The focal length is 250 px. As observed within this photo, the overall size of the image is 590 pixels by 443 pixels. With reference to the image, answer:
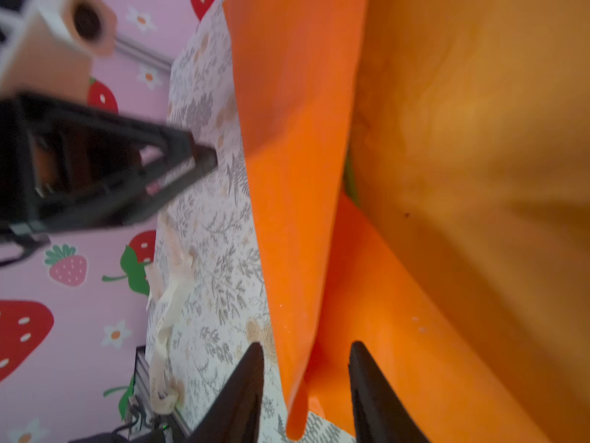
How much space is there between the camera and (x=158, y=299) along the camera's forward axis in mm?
534

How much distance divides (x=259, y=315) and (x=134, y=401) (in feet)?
1.70

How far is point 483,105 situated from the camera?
13.2cm

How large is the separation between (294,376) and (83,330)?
66.3 centimetres

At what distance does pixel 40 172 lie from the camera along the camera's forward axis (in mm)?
112

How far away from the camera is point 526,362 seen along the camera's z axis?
11.5cm

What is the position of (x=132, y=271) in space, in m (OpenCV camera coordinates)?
(-0.423, 0.121, 0.675)

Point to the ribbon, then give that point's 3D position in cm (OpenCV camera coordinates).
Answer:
[171, 306], at (-21.9, 14.2, 45.8)

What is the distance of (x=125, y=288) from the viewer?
66.4cm

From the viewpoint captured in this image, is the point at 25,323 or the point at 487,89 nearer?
the point at 487,89

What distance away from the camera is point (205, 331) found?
0.39 meters

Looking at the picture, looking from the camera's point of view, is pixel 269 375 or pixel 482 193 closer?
pixel 482 193

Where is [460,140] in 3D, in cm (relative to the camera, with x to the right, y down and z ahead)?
(9.7, -4.4, 13.9)

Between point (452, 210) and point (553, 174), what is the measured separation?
0.147 feet

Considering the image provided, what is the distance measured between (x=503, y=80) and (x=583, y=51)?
2.9cm

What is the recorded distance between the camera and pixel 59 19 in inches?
4.66

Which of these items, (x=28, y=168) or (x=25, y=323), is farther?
(x=25, y=323)

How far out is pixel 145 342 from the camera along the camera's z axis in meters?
0.69
